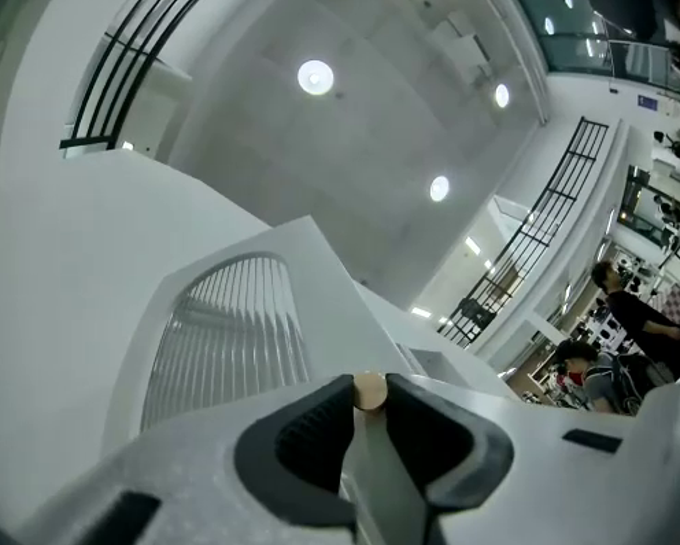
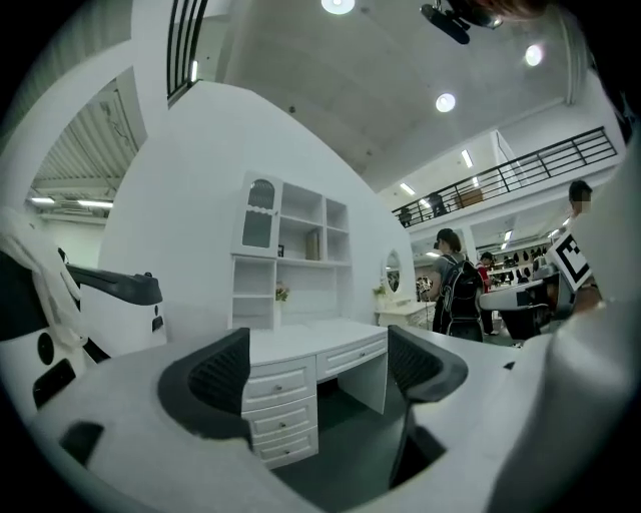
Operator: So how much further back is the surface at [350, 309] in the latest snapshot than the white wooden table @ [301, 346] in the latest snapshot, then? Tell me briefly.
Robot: About 0.63 metres.
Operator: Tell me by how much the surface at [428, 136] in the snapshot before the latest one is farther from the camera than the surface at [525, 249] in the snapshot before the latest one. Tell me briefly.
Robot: I'd say 0.61 metres.
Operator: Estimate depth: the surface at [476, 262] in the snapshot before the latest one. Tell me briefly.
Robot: About 6.11 metres from the camera.
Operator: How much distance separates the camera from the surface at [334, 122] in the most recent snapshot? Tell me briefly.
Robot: The camera is 4.10 metres from the surface at [334, 122] in the most recent snapshot.
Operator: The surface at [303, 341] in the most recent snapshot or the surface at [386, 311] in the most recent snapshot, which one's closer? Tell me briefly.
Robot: The closer one is the surface at [303, 341] in the most recent snapshot.
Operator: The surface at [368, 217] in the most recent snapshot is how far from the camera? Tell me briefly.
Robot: About 2.08 metres.
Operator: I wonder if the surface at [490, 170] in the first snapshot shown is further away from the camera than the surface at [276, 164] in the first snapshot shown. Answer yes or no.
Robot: yes
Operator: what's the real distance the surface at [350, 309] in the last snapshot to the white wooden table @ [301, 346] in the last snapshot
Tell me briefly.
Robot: Close to 0.74 metres.
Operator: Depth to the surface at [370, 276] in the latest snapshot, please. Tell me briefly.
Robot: Looks like 1.85 metres.
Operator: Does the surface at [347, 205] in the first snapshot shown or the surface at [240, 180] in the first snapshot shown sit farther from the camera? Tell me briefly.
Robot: The more distant is the surface at [347, 205] in the first snapshot shown.
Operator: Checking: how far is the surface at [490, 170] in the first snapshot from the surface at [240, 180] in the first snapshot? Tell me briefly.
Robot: My estimate is 6.84 metres.
